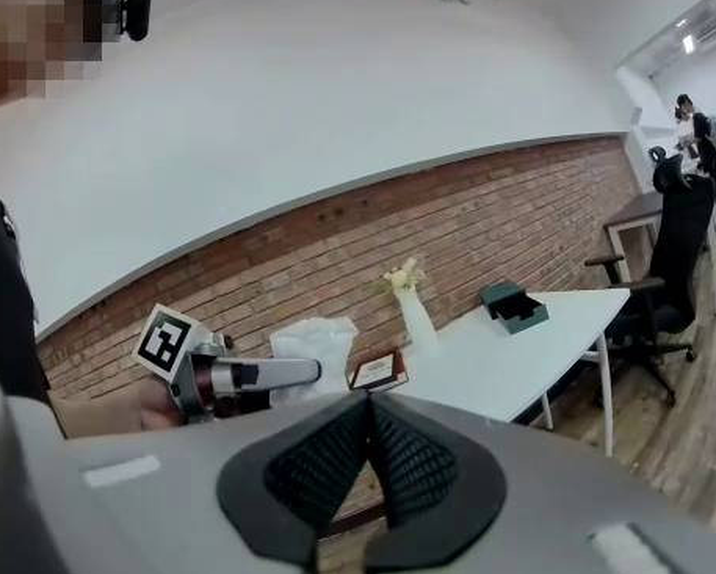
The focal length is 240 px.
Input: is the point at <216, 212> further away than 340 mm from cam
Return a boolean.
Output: true
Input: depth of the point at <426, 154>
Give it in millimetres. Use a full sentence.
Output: The point at <426, 154> appears at a camera distance of 869 mm.
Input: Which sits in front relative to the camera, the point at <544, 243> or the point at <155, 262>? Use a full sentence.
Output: Out of the point at <544, 243> and the point at <155, 262>, closest to the camera is the point at <155, 262>.
